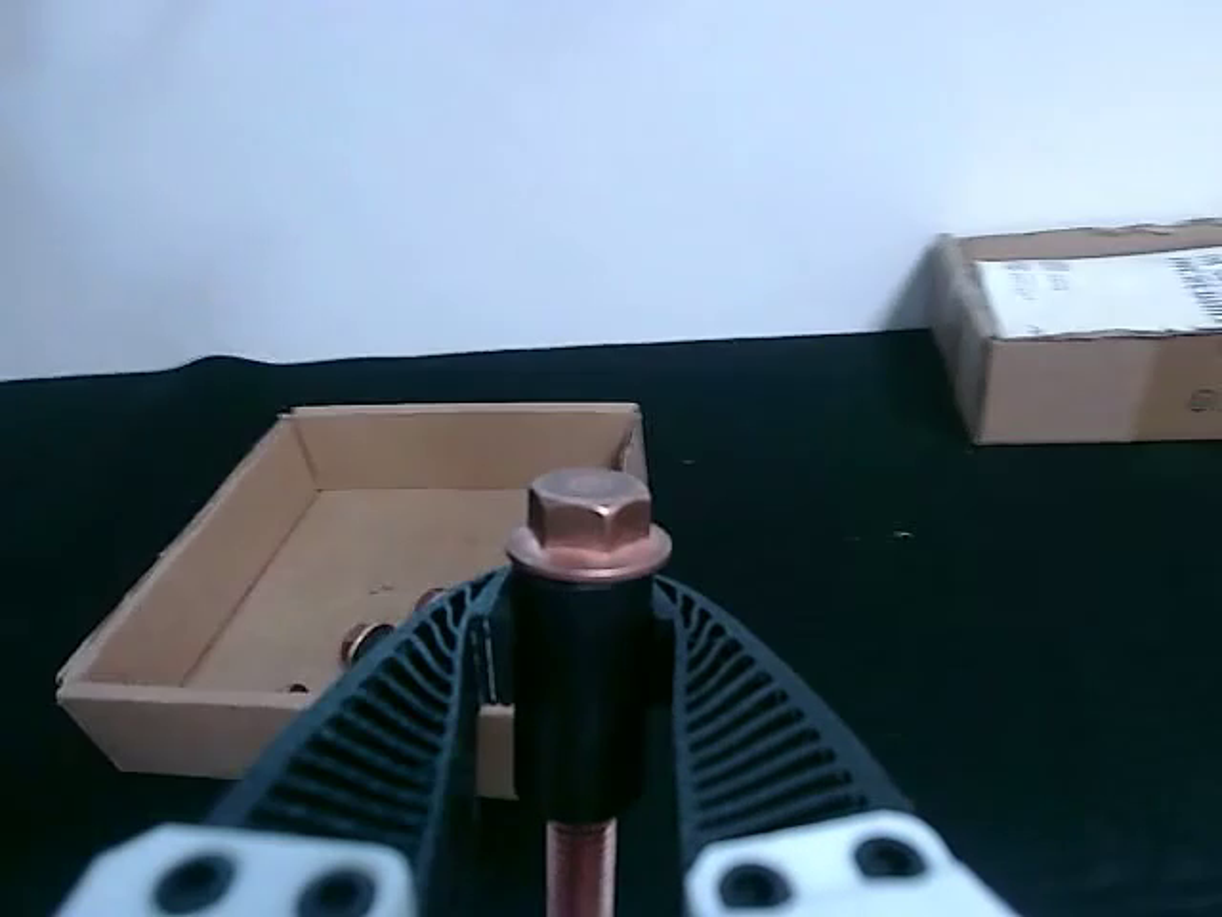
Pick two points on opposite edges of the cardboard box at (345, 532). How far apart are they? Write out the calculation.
Real span ≈ 20.1 cm
Endpoints: (82, 726), (519, 405)
Apparent span = √((519 - 82)² + (726 - 405)²) = 542 px
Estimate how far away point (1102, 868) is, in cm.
22.3
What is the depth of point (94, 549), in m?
0.40
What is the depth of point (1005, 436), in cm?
36.7
